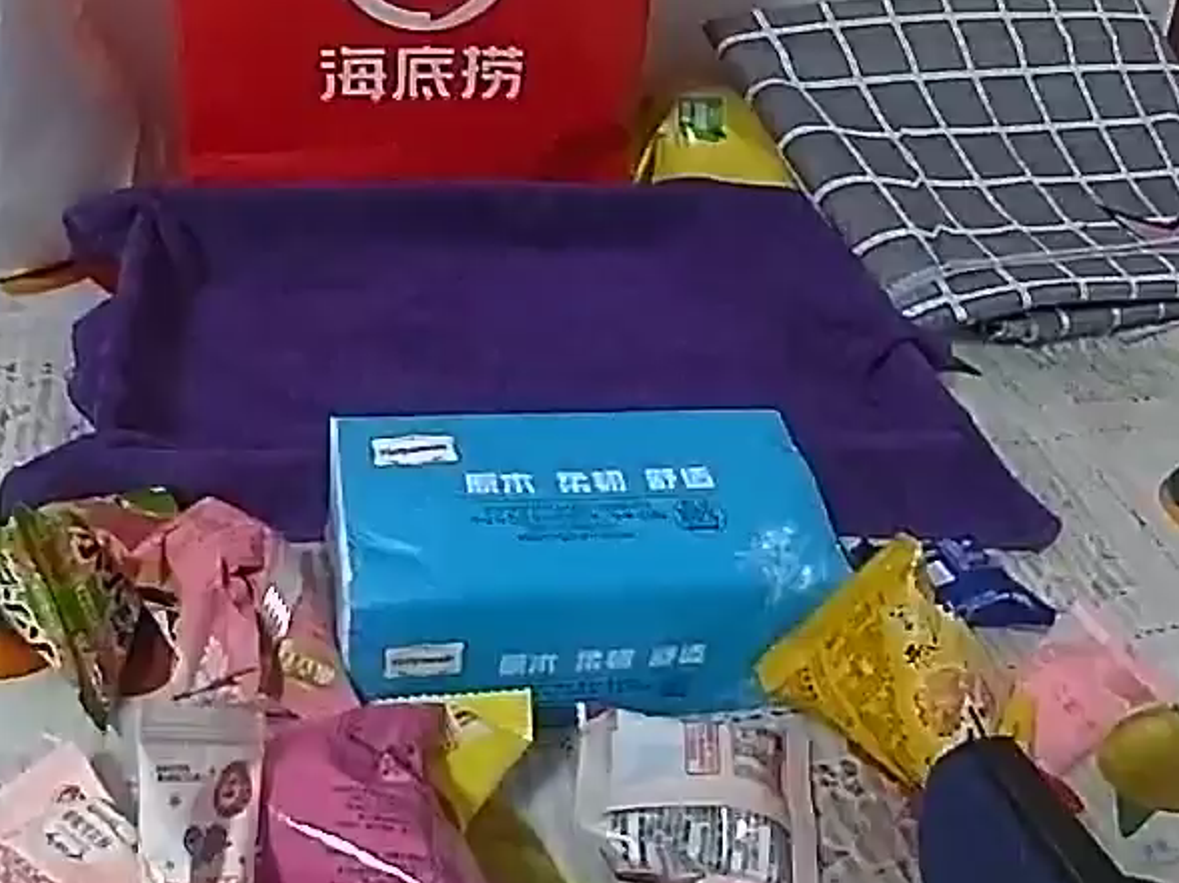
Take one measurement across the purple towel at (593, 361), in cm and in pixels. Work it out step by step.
Physical size ~ 35.7 cm
Edges: (73, 352), (935, 367)
Size in the image = sqrt((935 - 73)**2 + (367 - 352)**2) = 862 px
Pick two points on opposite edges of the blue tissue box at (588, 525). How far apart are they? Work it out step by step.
Physical size ~ 9.3 cm
Edges: (588, 415), (588, 701)
Size in the image = 701 - 415 = 286 px
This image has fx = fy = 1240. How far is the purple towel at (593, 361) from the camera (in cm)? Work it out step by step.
Distance = focal length * physical size / size in the image = 1240 * 35.7 / 862 = 51.4 cm
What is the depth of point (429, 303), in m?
0.57
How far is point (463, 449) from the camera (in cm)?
38.9
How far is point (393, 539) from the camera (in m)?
0.36
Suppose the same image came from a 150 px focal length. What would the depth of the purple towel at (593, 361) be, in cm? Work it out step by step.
Distance = focal length * physical size / size in the image = 150 * 35.7 / 862 = 6.2 cm
